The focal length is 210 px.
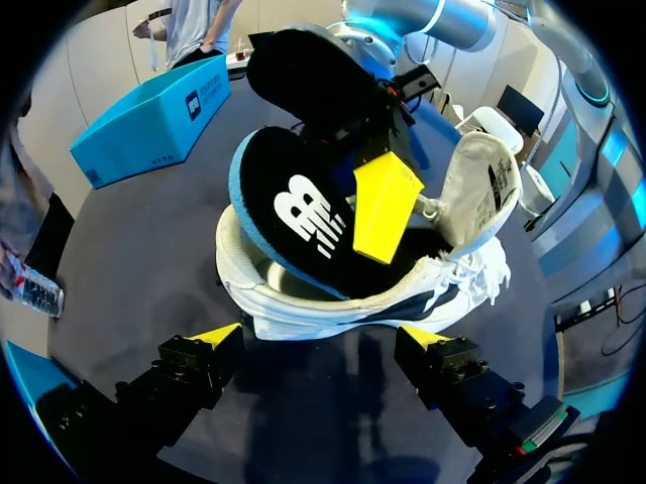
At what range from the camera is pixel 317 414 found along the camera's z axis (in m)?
0.15

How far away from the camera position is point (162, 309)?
18.1 cm

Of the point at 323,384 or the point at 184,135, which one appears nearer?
the point at 323,384

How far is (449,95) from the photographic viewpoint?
1136 millimetres

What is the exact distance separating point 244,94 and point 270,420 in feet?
2.29

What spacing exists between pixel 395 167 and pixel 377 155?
11mm

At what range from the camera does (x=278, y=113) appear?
0.39 meters

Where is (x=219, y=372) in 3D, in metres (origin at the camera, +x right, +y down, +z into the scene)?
(-0.041, 0.051, 0.069)

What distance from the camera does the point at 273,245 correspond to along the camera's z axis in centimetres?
7.2

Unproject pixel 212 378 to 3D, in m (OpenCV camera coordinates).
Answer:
(-0.041, 0.050, 0.062)

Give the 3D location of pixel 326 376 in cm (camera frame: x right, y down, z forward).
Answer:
(0.5, 11.7, 16.7)

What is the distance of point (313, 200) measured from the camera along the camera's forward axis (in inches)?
3.64

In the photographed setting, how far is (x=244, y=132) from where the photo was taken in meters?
0.35

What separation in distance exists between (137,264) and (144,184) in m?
0.17

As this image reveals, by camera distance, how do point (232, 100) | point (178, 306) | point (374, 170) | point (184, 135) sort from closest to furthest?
point (374, 170) < point (178, 306) < point (184, 135) < point (232, 100)

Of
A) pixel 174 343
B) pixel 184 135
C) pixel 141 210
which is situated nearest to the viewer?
pixel 174 343

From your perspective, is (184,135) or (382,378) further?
(184,135)

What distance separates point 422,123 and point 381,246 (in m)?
0.51

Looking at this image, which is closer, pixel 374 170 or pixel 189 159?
pixel 374 170

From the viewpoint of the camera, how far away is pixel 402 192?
0.272 ft

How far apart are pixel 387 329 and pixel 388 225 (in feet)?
0.47

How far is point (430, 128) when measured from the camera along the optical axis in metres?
0.42

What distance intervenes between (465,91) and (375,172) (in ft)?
8.29
